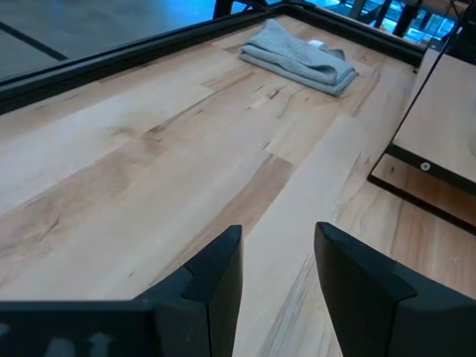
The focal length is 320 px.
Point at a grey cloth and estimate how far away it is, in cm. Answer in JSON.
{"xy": [314, 65], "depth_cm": 45.0}
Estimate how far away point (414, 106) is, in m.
0.357
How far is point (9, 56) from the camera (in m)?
1.897
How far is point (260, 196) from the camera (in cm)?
26.3
